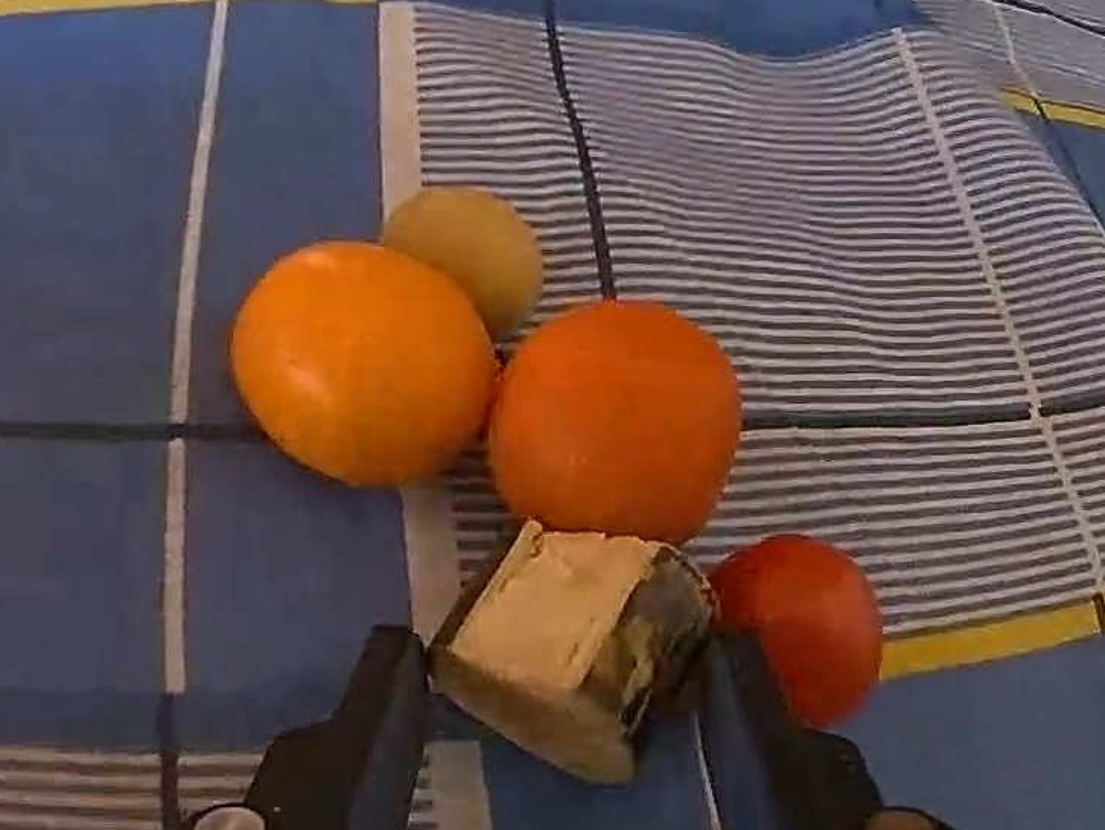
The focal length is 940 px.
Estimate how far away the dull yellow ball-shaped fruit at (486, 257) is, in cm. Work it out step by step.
Actual size ~ 2.8 cm
Endpoints: (412, 194), (538, 302)
Size in the image = sqrt((538 - 412)**2 + (302 - 194)**2) = 166 px
Depth = focal length * actual size / size in the image = 940 * 2.8 / 166 = 15.9 cm
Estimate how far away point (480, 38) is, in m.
0.198
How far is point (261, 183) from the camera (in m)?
0.169
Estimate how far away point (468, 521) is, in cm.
14.7
